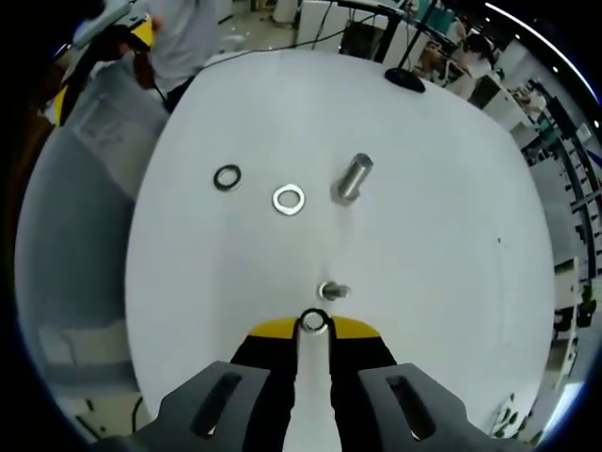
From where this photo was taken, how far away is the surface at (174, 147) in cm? The range from the camera to the surface at (174, 147) is 21.8cm.
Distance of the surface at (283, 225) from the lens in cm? From where the picture was taken, the surface at (283, 225) is about 20.2cm away.
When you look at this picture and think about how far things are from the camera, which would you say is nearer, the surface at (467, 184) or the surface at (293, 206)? Of the surface at (467, 184) and the surface at (293, 206), the lower depth value goes to the surface at (293, 206).
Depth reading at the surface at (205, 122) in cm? As far as I can tell, the surface at (205, 122) is 23.4cm from the camera.
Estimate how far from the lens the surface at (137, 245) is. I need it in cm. From where the picture was taken, the surface at (137, 245) is about 17.5cm away.
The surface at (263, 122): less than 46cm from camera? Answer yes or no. Yes
